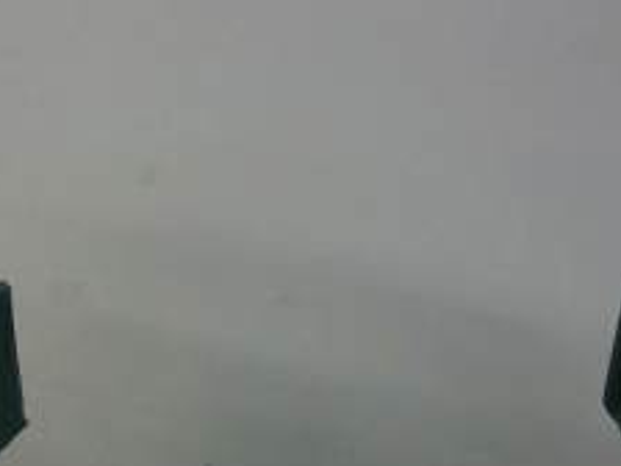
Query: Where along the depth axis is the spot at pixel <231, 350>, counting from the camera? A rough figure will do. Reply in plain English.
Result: Somewhere near 146 millimeters.
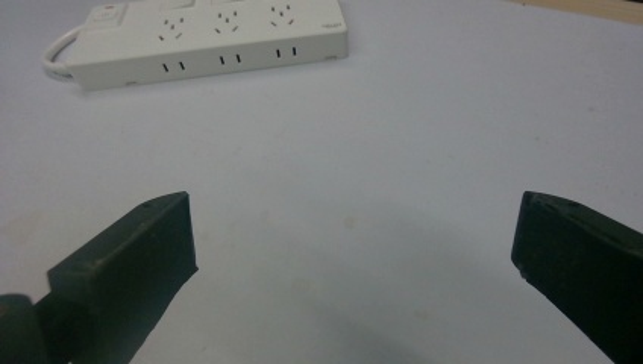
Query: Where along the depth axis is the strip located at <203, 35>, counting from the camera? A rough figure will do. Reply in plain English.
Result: Somewhere near 254 millimeters.
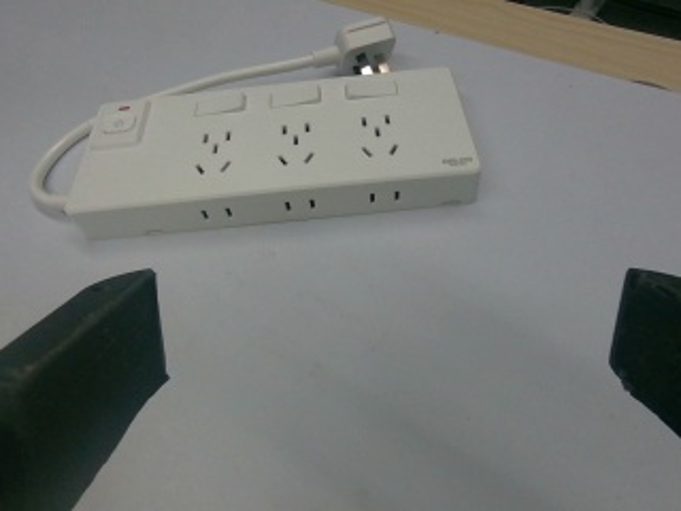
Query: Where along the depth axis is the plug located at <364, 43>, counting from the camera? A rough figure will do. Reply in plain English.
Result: Somewhere near 283 millimeters.
